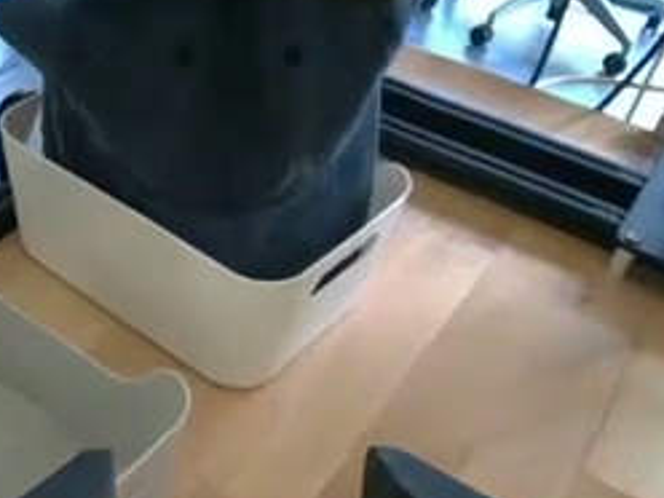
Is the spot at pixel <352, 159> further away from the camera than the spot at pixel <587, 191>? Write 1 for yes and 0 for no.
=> 0
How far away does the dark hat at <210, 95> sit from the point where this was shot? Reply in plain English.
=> Roughly 0.386 m.
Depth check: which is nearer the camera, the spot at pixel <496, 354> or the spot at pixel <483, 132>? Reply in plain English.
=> The spot at pixel <496, 354> is closest.
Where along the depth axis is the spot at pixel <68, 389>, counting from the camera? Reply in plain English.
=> Somewhere near 0.384 m.
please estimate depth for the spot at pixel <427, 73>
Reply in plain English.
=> Roughly 0.752 m.
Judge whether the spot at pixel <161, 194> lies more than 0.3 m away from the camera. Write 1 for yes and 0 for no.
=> 1
